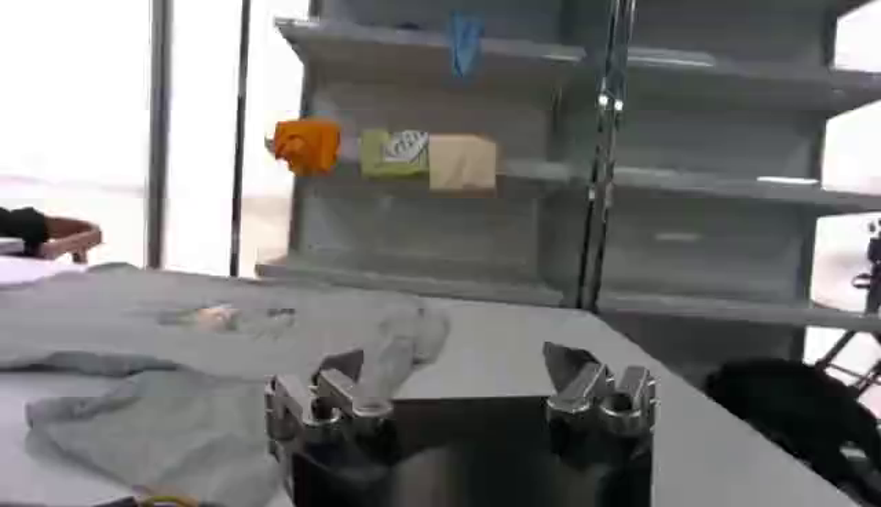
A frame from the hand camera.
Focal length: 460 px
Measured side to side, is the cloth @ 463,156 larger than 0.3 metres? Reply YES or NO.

NO.

